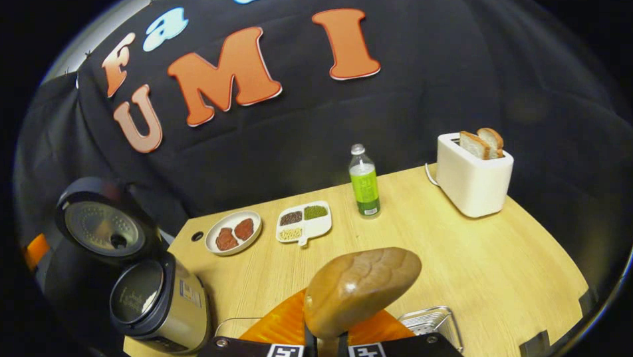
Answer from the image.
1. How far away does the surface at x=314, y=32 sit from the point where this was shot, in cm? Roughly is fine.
55 centimetres
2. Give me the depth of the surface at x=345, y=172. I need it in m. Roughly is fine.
0.83 metres
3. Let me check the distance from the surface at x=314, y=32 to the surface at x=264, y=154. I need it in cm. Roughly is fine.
54 centimetres
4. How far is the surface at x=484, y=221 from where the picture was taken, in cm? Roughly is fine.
40 centimetres
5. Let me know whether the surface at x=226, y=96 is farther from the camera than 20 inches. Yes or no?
yes
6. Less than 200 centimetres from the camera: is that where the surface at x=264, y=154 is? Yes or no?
yes
